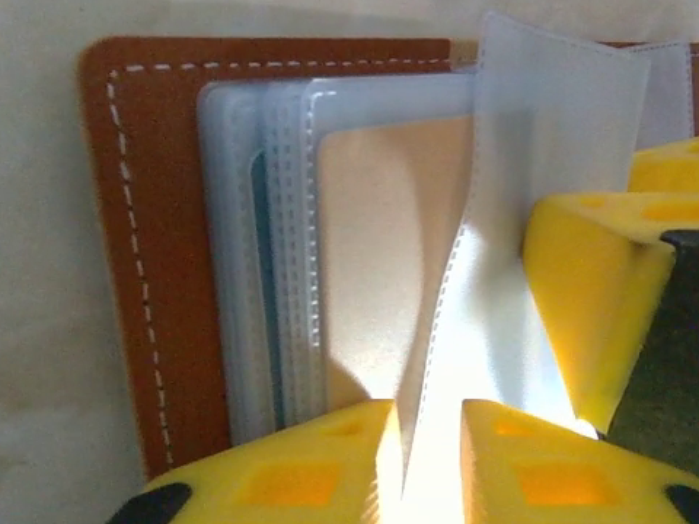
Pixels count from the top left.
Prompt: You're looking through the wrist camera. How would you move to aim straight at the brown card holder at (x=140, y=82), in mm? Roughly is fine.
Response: left: 34 millimeters, up: 57 millimeters

